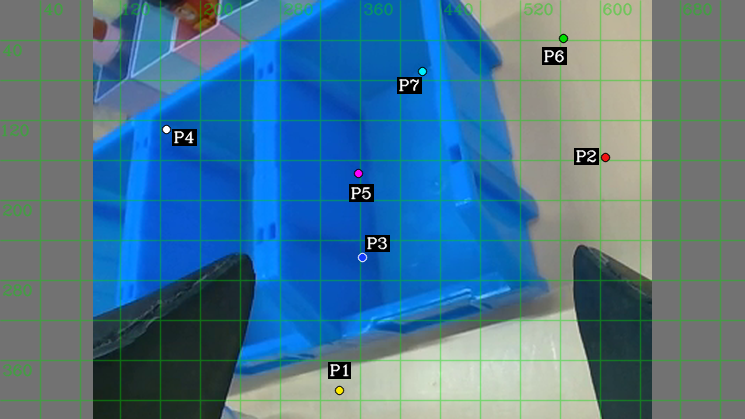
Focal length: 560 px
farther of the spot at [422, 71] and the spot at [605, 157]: spot at [422, 71]
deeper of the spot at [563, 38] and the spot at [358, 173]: spot at [358, 173]
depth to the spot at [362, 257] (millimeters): 433
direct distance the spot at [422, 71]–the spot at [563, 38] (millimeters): 123
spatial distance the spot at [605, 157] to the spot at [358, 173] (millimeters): 199
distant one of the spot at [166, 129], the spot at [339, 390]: spot at [166, 129]
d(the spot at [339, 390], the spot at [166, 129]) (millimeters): 276
